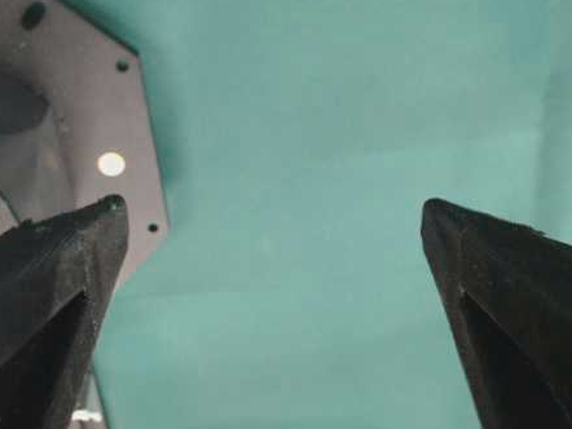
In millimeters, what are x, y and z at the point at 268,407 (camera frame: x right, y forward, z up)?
(-10, 469, -109)

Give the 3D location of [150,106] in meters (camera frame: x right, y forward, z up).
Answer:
(-0.061, 0.368, 0.049)

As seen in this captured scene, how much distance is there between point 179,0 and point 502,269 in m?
0.254

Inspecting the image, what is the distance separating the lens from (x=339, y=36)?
0.361 m

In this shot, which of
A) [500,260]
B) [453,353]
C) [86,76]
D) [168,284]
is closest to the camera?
[500,260]

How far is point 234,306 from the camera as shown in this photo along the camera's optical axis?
43.0 centimetres

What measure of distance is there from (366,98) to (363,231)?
7.2 cm

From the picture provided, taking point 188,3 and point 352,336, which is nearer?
point 188,3

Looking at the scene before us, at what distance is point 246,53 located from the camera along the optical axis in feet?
1.181

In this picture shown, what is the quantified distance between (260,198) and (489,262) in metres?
0.274

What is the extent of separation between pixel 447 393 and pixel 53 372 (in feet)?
1.236

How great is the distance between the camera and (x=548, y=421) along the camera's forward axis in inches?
5.05

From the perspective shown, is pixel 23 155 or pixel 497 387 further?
pixel 23 155

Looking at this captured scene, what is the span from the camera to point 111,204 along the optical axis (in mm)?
155

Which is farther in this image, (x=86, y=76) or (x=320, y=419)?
(x=320, y=419)

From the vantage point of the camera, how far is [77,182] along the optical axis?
37.1cm

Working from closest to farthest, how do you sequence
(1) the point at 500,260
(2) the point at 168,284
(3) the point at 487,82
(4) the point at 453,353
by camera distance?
(1) the point at 500,260, (3) the point at 487,82, (2) the point at 168,284, (4) the point at 453,353

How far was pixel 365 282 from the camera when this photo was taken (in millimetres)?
431

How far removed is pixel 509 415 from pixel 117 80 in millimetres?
251

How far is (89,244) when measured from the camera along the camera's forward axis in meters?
0.141

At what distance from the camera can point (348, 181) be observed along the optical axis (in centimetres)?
39.9

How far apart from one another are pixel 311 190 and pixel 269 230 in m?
0.030

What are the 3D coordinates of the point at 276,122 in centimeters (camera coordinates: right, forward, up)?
(-0.4, 37.9, 4.3)
